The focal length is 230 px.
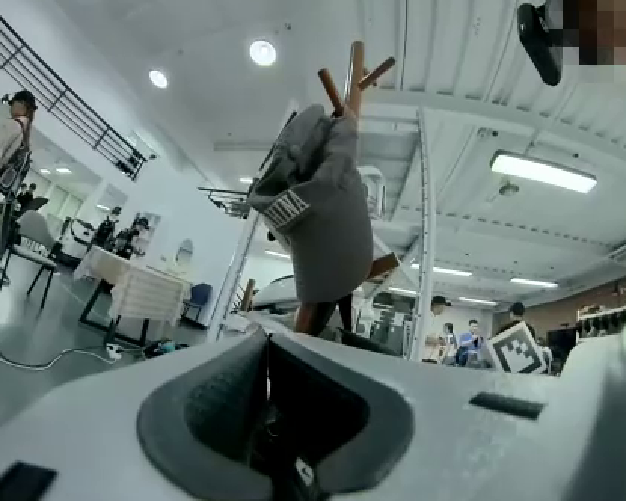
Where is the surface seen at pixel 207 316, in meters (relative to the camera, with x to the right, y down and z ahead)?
(-1.765, 1.175, 3.585)

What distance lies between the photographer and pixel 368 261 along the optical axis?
247 millimetres

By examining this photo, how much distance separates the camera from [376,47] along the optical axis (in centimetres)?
129.8

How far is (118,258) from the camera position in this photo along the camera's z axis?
1.420 metres

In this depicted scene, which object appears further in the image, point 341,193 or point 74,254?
point 74,254

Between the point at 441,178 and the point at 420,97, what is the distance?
125.6 centimetres

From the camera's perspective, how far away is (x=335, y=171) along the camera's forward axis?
0.236 m

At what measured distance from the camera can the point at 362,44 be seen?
432 mm

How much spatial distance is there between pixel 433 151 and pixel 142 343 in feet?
11.281

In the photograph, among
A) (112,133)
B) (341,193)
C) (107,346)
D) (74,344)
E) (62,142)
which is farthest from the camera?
(112,133)

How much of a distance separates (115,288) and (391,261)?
1.871 meters

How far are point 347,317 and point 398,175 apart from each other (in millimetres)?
1026

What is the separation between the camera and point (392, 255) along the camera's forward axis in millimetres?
252

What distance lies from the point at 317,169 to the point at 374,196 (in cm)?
55.1

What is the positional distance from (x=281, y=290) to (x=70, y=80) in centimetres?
606.9

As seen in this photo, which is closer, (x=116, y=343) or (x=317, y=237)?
(x=317, y=237)

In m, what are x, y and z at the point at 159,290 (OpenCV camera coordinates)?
(-1.348, 0.395, 1.732)

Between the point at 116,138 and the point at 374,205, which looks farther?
the point at 116,138

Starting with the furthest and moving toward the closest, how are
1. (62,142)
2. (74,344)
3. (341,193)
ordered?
(62,142), (74,344), (341,193)

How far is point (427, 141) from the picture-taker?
78.8 centimetres

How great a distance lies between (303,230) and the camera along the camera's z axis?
243 millimetres

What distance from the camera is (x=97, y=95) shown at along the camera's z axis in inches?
115.04

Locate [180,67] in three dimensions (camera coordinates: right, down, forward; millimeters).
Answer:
(-2623, -3857, 3300)
